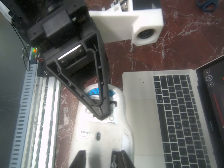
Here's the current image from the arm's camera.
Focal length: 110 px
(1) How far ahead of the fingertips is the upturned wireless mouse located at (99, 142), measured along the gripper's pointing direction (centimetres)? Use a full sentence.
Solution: Looking down the gripper's axis, the fingertips are behind the upturned wireless mouse located at (99, 142) by 1.3 cm.
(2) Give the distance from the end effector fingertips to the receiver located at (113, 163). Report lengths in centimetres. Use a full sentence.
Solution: Measured from the fingertips, the receiver located at (113, 163) is 1.5 cm away.
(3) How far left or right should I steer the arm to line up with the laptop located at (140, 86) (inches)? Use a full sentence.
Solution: Relative to the jaws, the side-to-side position of the laptop located at (140, 86) is 4.7 in right.
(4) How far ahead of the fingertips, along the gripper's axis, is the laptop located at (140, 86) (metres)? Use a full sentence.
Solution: The gripper's remaining advance to be level with the laptop located at (140, 86) is 0.239 m.
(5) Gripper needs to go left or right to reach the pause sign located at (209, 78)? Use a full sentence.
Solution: From the hand's current position, the pause sign located at (209, 78) is to the right.
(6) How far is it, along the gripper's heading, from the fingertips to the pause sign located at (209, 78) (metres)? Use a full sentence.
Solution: Ignoring sideways offset, the pause sign located at (209, 78) is ahead of the fingertips along the approach axis by 0.210 m.
